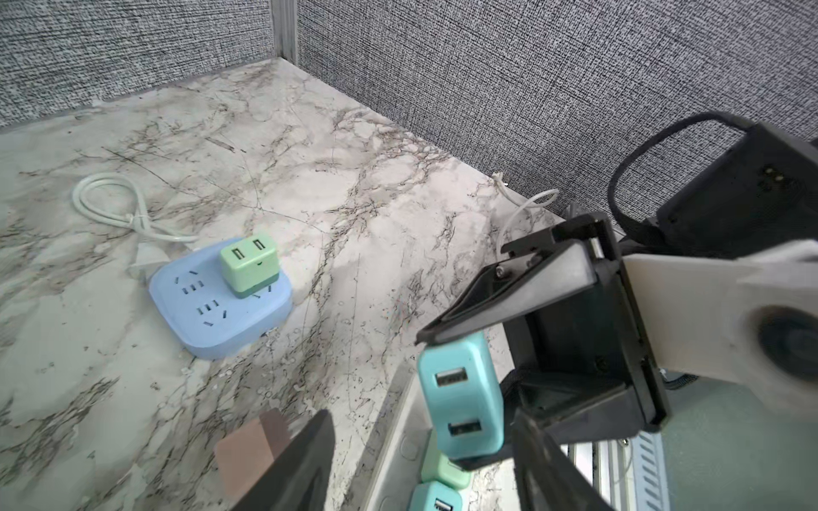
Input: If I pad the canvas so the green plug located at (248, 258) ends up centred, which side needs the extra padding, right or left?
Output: left
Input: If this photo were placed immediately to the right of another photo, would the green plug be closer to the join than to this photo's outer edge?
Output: yes
